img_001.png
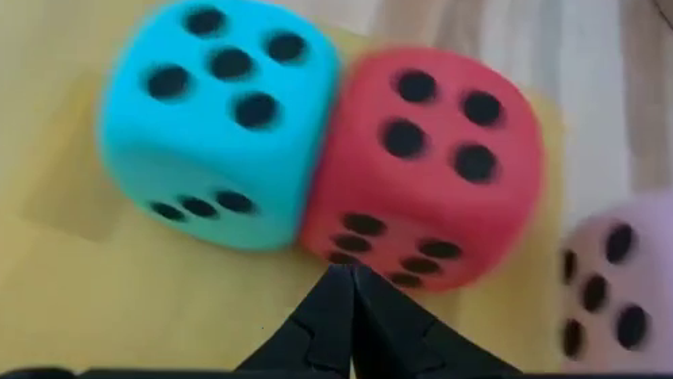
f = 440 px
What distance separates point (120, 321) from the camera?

Around 186 mm.

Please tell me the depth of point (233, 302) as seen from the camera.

Around 198 mm.

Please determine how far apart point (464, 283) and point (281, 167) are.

Around 92 mm.

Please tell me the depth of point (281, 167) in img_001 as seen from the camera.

Around 151 mm.

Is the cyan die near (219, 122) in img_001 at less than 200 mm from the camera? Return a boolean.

True

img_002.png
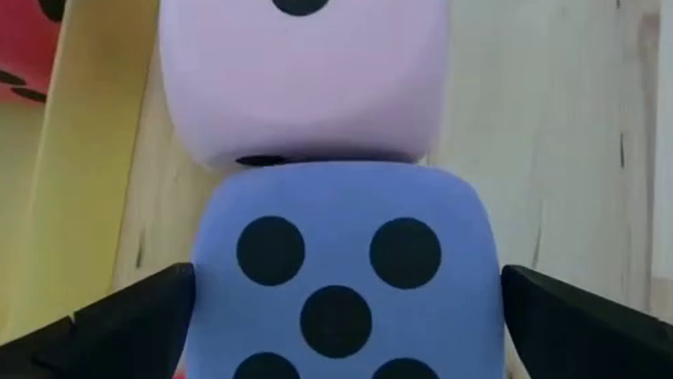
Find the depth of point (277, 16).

Around 116 mm.

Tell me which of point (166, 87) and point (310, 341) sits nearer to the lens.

Point (310, 341).

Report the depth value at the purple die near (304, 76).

Around 114 mm.

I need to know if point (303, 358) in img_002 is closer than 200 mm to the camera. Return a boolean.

True

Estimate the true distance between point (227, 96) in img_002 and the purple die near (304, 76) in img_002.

Around 21 mm.

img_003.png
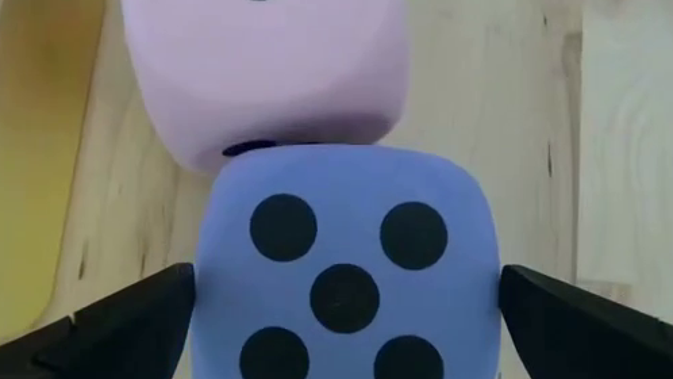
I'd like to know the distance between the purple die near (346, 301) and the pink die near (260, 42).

Around 71 mm.

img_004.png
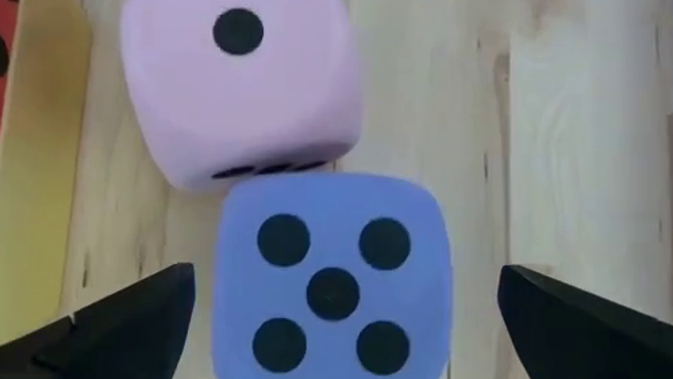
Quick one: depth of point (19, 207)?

Around 160 mm.

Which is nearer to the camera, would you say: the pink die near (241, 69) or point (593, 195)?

The pink die near (241, 69).

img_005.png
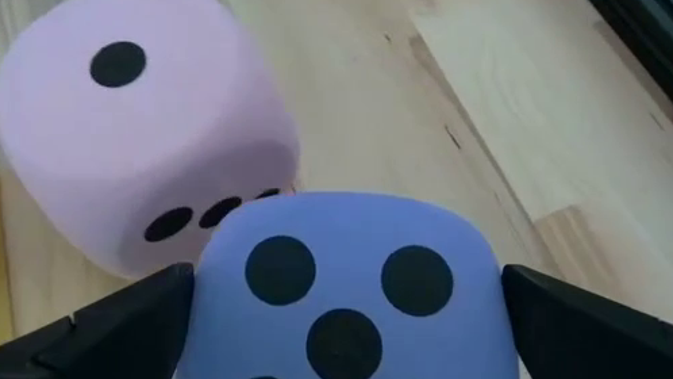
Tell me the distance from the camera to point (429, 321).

Around 97 mm.

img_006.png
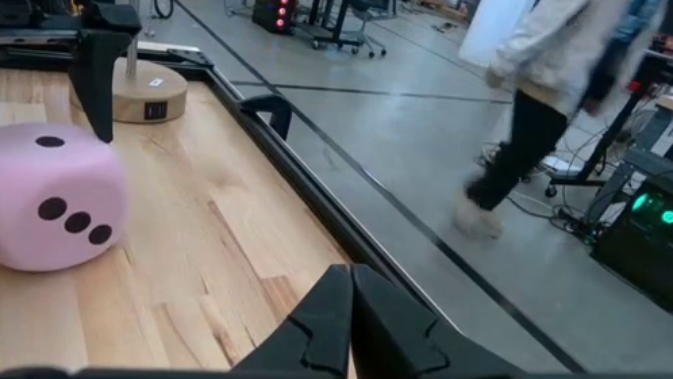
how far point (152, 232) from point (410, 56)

Around 5446 mm.

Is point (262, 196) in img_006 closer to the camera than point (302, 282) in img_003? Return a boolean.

False

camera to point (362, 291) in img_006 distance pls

Around 88 mm.

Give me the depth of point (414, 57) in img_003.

Around 204 mm.

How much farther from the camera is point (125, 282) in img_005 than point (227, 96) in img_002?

69 mm.

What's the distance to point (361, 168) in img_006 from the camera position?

Around 2630 mm.

